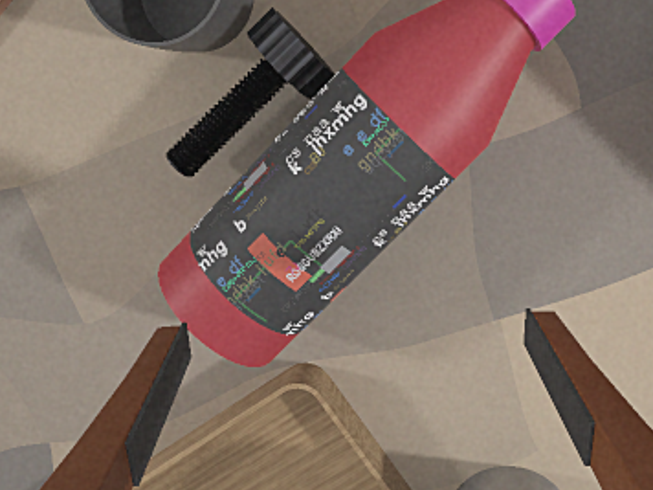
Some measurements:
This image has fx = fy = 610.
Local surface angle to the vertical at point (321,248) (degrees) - 68 deg
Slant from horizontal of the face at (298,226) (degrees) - 1 deg
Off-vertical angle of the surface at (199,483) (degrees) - 90 deg
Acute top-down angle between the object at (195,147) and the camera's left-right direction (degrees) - 43 deg
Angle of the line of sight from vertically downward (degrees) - 15 deg
